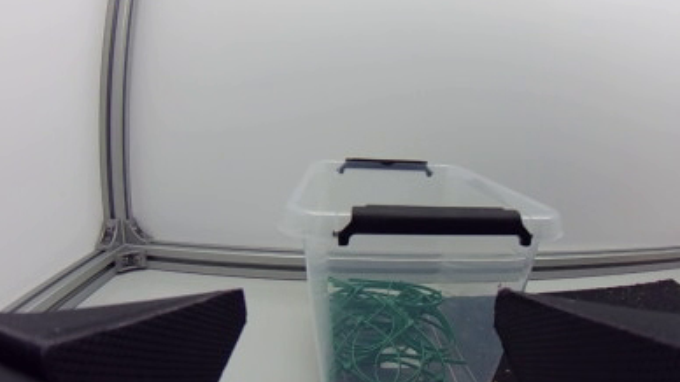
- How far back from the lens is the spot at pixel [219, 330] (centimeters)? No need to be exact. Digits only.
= 9
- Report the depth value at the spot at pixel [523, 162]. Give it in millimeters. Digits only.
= 615
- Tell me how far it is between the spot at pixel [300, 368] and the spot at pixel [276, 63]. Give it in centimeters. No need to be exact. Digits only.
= 44
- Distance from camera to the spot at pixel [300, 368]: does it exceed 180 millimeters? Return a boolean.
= True
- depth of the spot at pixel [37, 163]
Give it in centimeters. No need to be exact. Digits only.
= 42
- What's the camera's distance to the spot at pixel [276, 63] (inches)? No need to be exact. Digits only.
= 24
